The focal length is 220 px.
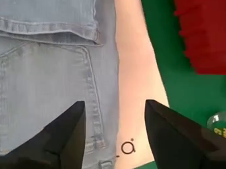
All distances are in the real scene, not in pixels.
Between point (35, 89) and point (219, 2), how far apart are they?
0.25 m

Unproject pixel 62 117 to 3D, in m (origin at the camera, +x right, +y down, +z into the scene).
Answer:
(-0.020, 0.013, 0.083)

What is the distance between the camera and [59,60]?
280mm

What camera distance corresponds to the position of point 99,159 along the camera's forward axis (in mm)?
287

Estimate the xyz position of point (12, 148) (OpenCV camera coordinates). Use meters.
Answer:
(-0.130, 0.083, 0.268)

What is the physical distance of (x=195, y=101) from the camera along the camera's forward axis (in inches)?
14.62

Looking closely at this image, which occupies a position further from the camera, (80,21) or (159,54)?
(159,54)

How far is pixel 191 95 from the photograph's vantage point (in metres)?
0.37

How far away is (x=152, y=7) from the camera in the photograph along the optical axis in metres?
0.34

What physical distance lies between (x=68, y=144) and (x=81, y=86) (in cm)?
20.8

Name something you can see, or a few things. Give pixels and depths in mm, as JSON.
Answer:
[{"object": "white tote", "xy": [136, 110], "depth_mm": 341}]

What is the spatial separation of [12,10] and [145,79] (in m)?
0.21

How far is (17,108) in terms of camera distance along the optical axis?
0.27m

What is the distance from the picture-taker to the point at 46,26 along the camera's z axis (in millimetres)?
252

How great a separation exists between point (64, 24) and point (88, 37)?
0.104 ft

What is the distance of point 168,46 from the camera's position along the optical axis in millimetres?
353
